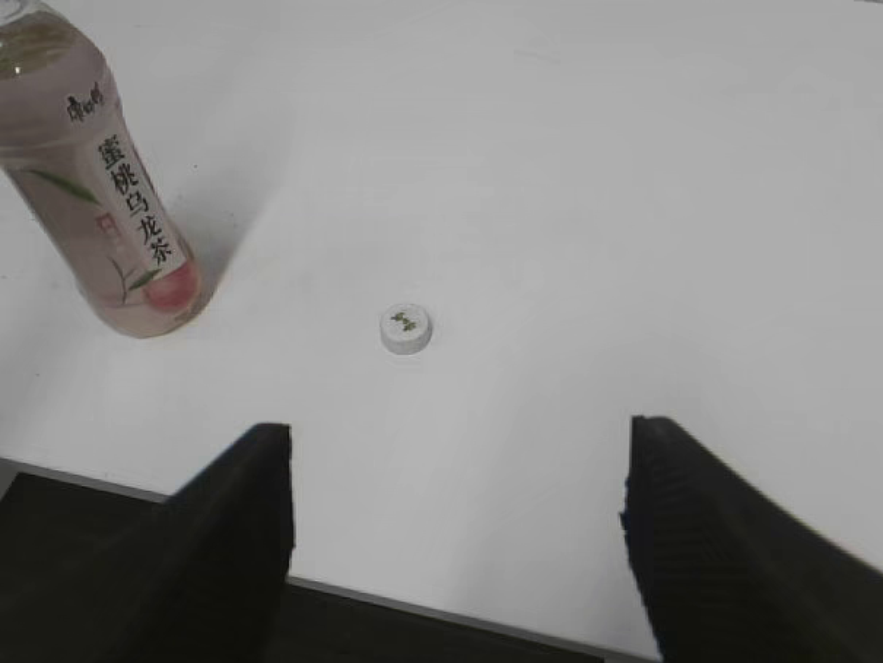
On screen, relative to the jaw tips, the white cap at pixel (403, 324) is higher.
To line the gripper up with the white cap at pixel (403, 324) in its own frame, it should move 3.0 centimeters to the left and 10.1 centimeters down.
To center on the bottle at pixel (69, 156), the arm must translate left.
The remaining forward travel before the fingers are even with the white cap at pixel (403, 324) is 28.3 centimeters.
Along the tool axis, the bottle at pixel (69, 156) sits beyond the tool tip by 24.5 centimeters.
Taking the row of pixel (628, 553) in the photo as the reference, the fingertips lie above it.
